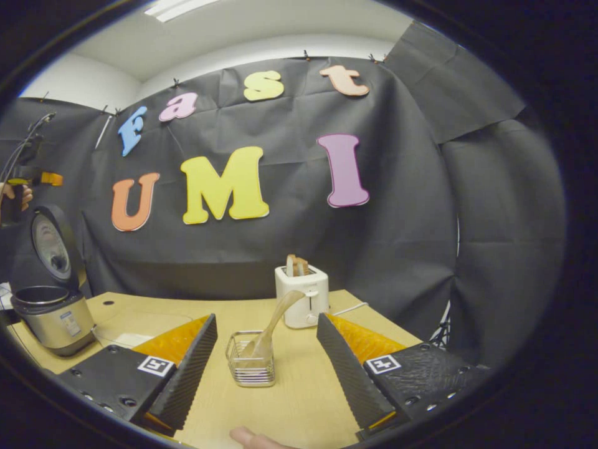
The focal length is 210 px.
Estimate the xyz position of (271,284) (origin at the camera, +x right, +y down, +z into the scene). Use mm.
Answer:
(-95, 249, 722)

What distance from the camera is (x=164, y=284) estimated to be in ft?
2.250

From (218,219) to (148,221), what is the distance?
34.1 centimetres

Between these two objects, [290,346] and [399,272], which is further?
[399,272]

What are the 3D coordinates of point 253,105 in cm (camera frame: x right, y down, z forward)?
(-16.9, -61.3, 76.5)

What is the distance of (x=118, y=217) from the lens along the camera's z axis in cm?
70.0

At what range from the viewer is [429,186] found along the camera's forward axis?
661 millimetres

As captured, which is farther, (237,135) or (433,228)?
(237,135)

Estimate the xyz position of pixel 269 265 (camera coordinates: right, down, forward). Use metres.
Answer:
(-0.103, 0.166, 0.715)

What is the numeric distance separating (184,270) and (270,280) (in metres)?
0.347

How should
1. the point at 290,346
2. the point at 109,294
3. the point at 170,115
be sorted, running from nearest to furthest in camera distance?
the point at 290,346
the point at 109,294
the point at 170,115

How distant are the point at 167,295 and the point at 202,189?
0.530 metres

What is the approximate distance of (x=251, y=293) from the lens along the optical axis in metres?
0.718

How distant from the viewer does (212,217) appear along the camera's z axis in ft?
2.365

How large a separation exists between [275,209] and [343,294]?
443 millimetres

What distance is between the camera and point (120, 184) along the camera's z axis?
2.375 ft

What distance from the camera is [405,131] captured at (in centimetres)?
68.6

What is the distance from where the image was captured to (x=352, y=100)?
28.46 inches

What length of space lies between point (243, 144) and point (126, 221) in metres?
0.668

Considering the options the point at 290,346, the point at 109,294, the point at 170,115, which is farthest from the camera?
the point at 170,115

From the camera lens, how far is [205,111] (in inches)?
30.30

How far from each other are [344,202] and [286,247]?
26.6cm

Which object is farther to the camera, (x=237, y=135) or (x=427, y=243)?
(x=237, y=135)
